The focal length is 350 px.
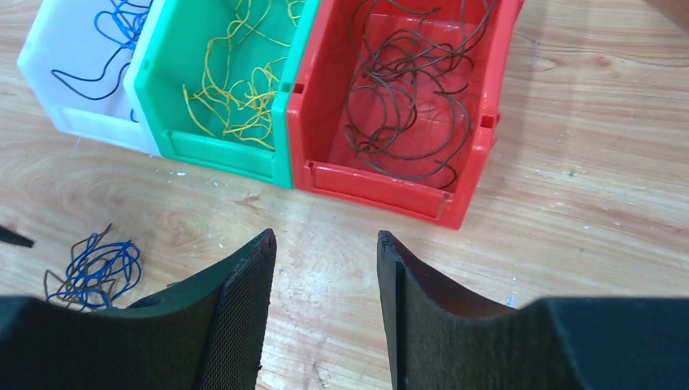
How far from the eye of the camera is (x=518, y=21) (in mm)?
276

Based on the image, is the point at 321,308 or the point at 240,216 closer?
the point at 321,308

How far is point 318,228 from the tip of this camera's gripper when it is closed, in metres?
0.132

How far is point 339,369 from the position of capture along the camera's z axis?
0.257 m

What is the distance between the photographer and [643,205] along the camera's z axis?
0.234 m

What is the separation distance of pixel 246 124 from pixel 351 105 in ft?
0.297

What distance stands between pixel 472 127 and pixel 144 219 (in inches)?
11.36

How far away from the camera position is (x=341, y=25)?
24.2 centimetres

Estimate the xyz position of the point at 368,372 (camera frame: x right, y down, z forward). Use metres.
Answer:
(0.020, 0.130, 0.252)

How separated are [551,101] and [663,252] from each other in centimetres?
12.5

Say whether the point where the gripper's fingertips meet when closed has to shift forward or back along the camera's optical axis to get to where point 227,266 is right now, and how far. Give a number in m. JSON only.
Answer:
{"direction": "back", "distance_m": 0.049}

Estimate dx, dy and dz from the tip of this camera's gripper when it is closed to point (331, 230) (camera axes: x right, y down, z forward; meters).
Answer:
(-0.002, 0.010, 0.129)

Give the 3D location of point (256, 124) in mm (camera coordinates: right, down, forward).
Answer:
(-72, -58, 297)

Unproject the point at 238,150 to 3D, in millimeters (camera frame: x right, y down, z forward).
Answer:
(-76, -31, 258)

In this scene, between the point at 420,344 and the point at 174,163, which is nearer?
the point at 420,344

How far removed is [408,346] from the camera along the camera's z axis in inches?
3.19

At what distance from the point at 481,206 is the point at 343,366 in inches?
6.12

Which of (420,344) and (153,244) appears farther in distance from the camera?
(153,244)

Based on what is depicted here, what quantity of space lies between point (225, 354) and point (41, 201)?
1.265ft

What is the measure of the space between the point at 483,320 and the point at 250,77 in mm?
314

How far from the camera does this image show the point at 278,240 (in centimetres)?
28.6

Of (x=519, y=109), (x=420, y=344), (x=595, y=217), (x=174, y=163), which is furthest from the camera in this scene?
(x=174, y=163)

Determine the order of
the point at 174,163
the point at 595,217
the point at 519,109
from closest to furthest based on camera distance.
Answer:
the point at 595,217 < the point at 519,109 < the point at 174,163

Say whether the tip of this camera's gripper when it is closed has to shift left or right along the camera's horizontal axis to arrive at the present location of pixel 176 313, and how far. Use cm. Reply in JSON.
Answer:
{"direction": "left", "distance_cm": 2.3}

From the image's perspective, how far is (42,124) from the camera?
1.211 feet

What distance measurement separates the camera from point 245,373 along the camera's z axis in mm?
99

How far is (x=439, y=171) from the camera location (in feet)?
0.867
